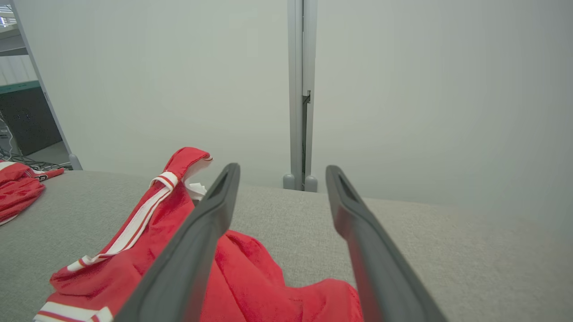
[request] Which is further into the scene, the spot at (254,261) or the spot at (190,165)?
[reply] The spot at (190,165)
[request] From this vantage point, how far off is the spot at (437,115)? A rough figure will do.
[reply] 52 centimeters
[request] Say the depth of the spot at (462,141). A rough figure will do.
[reply] 53 centimeters
